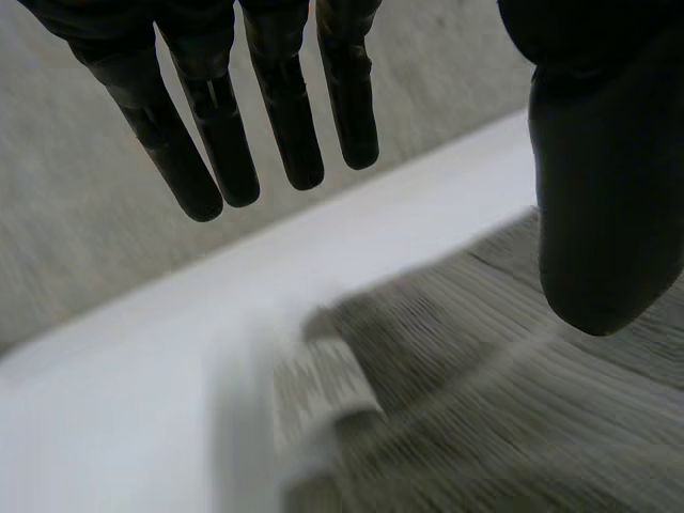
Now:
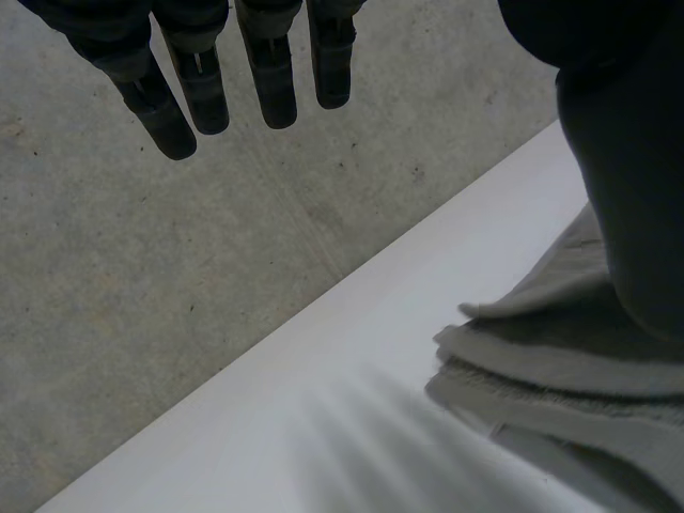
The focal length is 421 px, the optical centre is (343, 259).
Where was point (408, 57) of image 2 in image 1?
out of view
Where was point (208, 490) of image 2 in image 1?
[260, 325]
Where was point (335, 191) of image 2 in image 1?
[426, 52]
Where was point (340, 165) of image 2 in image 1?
[439, 20]
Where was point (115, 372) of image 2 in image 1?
[142, 205]
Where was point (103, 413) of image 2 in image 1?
[121, 248]
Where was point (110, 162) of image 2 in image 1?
out of view
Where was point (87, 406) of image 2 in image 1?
[105, 237]
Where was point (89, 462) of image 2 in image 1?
[100, 299]
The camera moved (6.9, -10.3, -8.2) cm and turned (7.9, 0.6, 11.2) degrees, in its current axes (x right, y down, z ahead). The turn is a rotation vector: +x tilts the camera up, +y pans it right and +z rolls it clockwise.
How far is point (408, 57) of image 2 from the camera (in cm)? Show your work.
Match in image 1: out of view, so can't triangulate
Depth ~ 69.6 cm
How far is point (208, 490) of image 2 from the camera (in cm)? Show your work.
Match in image 1: (260, 325)
Lens distortion: small
With the camera's turn undone = (260, 325) rotated by (-7.9, -0.6, -11.2) degrees = (273, 402)
Disparity in y = 402 - 490 = -88 px
Pixels from centre = 402 - 259 = 143 px
Depth = (focal length * move down - pixels from centre * move ahead) / disparity = (421 * (-10.3) - 143 * (-8.2)) / (-88) = (-4336.3 - (-1172.6)) / (-88) = -3163.7 / (-88) = 36.0 cm
